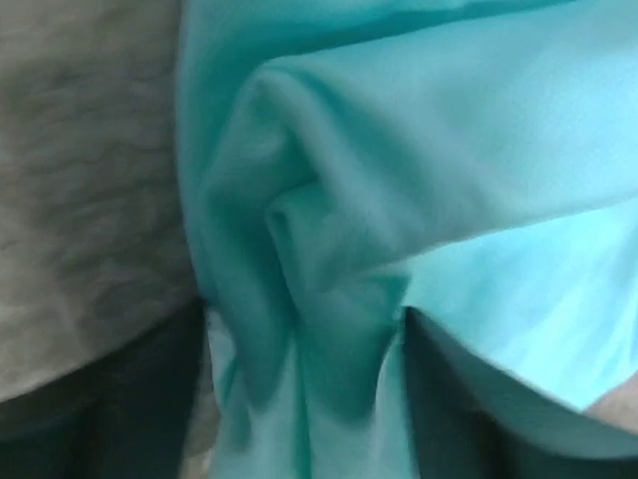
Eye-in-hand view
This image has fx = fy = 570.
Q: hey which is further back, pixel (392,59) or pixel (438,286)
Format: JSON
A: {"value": "pixel (438,286)"}
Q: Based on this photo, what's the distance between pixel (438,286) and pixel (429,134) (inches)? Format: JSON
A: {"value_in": 2.1}
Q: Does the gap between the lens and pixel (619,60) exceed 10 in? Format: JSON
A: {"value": false}
